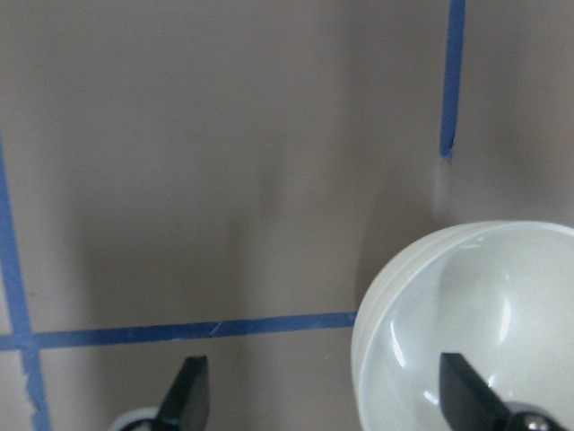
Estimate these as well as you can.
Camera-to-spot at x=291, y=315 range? 248 mm
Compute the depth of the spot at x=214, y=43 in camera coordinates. 210 mm
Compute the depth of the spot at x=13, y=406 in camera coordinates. 233 mm
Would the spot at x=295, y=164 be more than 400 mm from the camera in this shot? no
